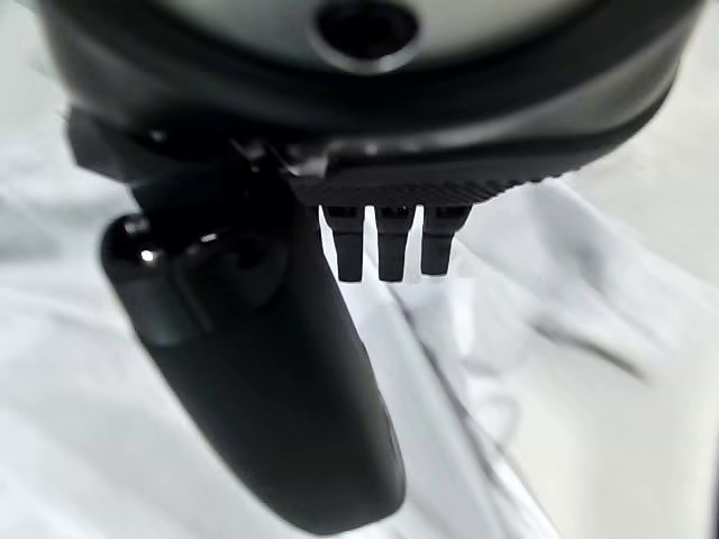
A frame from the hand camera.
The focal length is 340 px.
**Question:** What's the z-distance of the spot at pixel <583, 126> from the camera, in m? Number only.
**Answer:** 0.055

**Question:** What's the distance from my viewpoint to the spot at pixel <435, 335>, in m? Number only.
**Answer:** 0.259

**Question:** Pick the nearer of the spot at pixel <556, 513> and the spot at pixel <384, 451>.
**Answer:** spot at pixel <384, 451>

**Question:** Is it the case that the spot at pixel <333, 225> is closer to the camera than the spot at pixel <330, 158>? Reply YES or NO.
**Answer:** NO

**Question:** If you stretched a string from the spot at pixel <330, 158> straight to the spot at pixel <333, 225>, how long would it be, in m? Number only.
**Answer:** 0.063

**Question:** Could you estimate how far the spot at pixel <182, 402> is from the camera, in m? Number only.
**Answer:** 0.062

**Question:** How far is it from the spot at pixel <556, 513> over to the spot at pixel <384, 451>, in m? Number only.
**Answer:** 0.218

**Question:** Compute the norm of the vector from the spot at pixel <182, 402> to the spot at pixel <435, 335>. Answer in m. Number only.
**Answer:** 0.218

